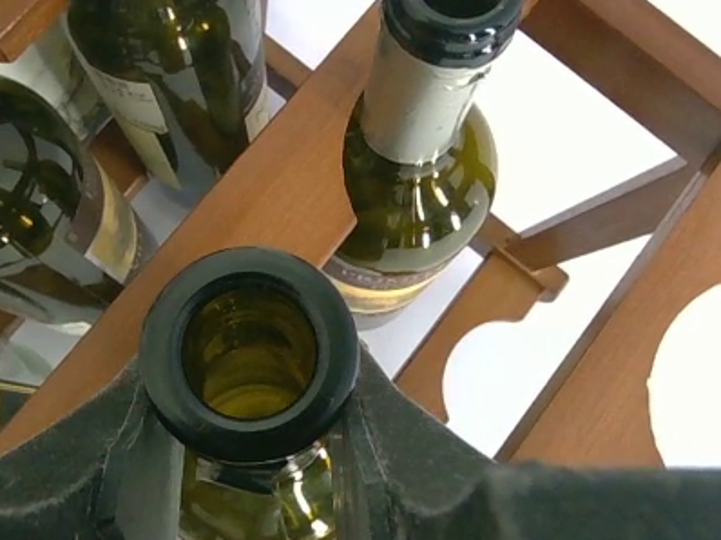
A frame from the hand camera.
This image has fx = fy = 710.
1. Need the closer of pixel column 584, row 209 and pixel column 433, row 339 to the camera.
Pixel column 584, row 209.
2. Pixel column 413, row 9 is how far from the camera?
14.2 centimeters.
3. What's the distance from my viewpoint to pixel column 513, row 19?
14.8 centimeters.
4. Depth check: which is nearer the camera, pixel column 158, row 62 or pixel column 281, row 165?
Pixel column 281, row 165.
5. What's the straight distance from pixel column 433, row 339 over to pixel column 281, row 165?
24.6 centimeters.
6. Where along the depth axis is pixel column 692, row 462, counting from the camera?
48.5 centimeters.
